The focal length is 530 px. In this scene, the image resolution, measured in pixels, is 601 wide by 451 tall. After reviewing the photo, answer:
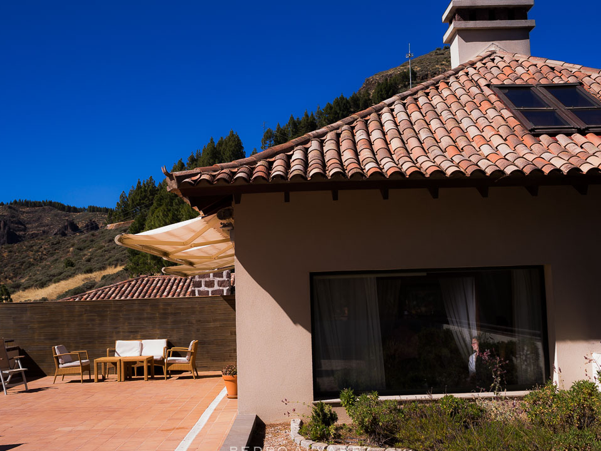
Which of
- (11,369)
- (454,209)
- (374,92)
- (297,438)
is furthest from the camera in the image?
(374,92)

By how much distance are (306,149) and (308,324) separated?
262 cm

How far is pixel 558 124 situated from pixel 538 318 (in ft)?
10.0

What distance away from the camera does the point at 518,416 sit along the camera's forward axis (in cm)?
693

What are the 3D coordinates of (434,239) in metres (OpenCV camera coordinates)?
(2.02, 0.22, 8.00)

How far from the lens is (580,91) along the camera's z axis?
9722 mm

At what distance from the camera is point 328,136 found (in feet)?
27.8

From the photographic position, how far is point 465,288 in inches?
324

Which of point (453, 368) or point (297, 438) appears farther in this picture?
point (453, 368)

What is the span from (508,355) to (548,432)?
2.74 metres

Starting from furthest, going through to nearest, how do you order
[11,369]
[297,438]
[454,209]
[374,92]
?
[374,92], [11,369], [454,209], [297,438]

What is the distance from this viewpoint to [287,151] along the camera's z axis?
798cm

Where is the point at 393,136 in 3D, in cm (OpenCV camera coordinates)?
(144, -139, 827)

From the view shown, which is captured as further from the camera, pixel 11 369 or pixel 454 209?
pixel 11 369

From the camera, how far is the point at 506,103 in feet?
30.4

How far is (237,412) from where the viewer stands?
340 inches

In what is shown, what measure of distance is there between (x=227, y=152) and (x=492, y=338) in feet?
174

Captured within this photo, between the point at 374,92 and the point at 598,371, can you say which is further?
the point at 374,92

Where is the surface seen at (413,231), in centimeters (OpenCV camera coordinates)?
(170, 9, 800)

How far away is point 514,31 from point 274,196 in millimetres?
8240

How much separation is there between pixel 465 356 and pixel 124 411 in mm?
6170

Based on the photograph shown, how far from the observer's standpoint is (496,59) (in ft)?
37.8

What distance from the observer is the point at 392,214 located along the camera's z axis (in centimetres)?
801
